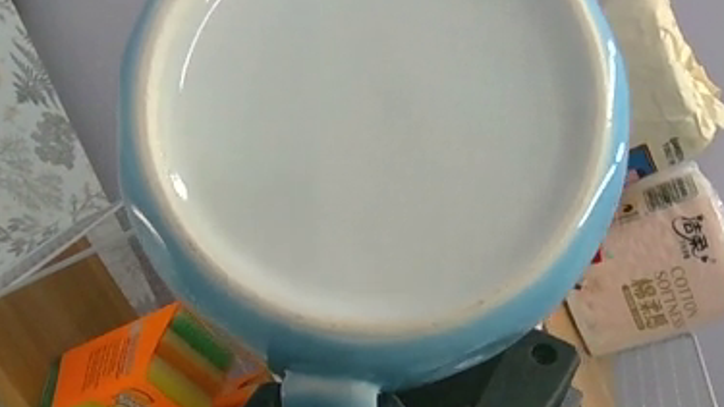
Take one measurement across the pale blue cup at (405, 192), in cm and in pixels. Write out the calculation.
True size ≈ 7.3 cm
Edges: (184, 299), (626, 87)
Size in the image = √((626 - 184)² + (299 - 87)²) = 490 px
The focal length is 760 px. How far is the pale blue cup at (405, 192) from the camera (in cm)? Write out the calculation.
Depth = focal length · true size / size in the image = 760 · 7.3 / 490 = 11.3 cm
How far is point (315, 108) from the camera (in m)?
0.11
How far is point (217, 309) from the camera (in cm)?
11.1
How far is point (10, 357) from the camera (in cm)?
59.9
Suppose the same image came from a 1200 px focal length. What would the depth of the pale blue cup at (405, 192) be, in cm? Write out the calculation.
Depth = focal length · true size / size in the image = 1200 · 7.3 / 490 = 17.9 cm
